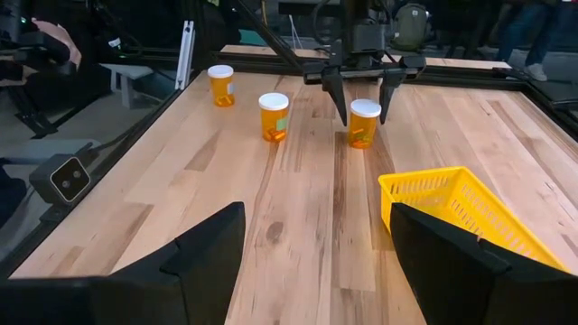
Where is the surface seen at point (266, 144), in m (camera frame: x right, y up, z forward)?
(-0.043, 0.030, 0.469)

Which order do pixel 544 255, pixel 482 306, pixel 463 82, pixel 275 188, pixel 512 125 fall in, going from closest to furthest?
pixel 482 306
pixel 544 255
pixel 275 188
pixel 512 125
pixel 463 82

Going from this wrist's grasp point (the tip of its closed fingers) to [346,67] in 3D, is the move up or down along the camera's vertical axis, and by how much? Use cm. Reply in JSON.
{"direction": "up", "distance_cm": 16.4}

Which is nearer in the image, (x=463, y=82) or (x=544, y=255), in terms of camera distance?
(x=544, y=255)

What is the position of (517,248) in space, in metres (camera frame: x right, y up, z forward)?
(0.213, -0.081, 0.277)

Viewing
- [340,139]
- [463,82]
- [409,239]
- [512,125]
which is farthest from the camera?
[463,82]

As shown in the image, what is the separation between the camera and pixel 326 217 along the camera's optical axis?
0.355 meters

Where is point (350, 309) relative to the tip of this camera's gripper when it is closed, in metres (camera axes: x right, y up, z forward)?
(0.042, -0.116, 0.160)

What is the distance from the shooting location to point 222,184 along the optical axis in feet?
1.299

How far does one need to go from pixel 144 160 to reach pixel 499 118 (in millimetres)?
625

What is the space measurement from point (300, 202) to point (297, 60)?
423 millimetres

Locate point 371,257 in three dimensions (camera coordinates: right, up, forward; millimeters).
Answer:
(83, -100, 313)

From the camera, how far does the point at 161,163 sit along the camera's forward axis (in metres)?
0.425

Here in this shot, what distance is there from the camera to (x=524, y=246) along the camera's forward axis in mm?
270

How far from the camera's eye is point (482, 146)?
47.6cm

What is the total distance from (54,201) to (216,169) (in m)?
0.190

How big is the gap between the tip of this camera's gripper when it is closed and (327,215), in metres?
0.254

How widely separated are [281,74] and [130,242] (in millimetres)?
495

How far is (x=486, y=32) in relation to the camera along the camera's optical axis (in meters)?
2.550

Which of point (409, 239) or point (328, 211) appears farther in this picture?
point (328, 211)

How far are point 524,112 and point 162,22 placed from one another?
2.716 feet

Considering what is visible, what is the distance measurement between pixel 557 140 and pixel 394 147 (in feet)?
0.947

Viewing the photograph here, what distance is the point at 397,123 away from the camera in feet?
1.739

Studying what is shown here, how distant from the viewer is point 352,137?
0.455 metres

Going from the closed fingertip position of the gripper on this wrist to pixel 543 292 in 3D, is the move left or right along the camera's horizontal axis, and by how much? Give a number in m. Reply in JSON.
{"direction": "right", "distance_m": 0.031}

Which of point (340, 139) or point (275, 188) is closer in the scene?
point (275, 188)

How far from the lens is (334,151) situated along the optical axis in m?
0.460
